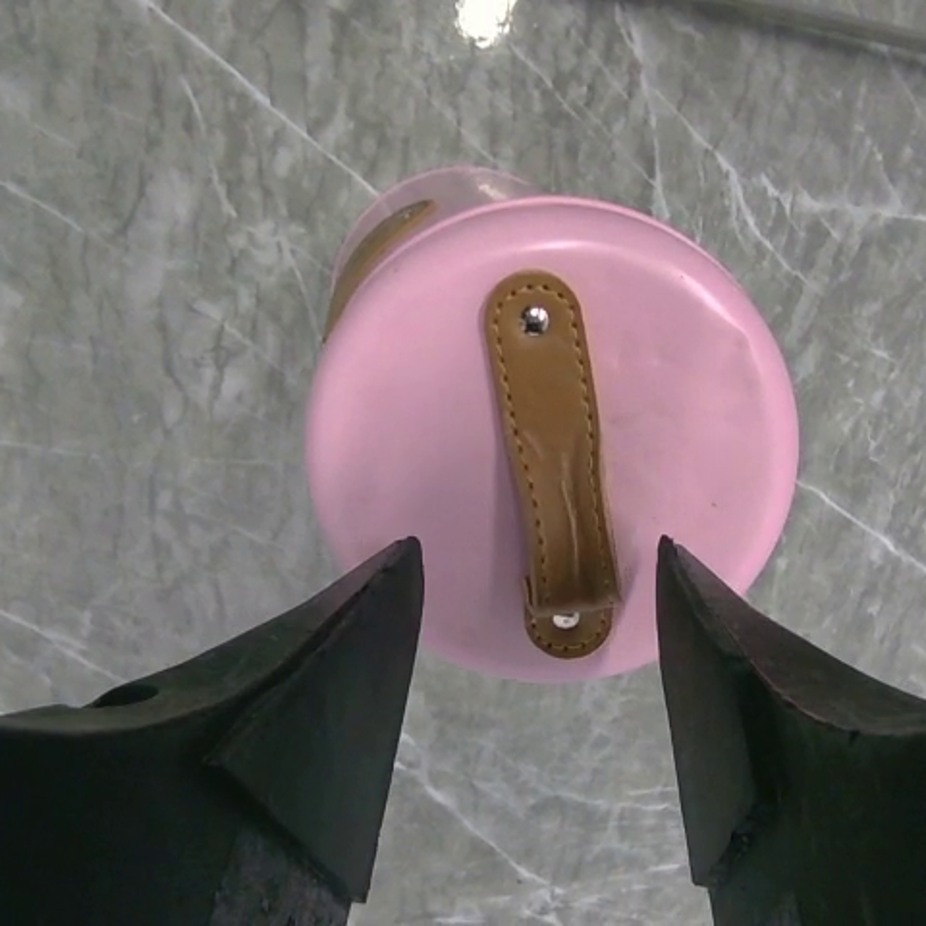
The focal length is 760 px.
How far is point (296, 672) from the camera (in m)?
0.083
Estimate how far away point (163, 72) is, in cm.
25.0
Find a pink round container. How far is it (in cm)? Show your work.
Pixel: (408, 458)
Endpoints: (314, 378), (790, 497)
Span in pixels = sqrt((790 - 314)**2 + (497 - 378)**2) = 491 px
Physical span ~ 10.2 cm
Depth = focal length * physical span / span in pixels = 760 * 10.2 / 491 = 15.8 cm
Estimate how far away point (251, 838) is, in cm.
7.1
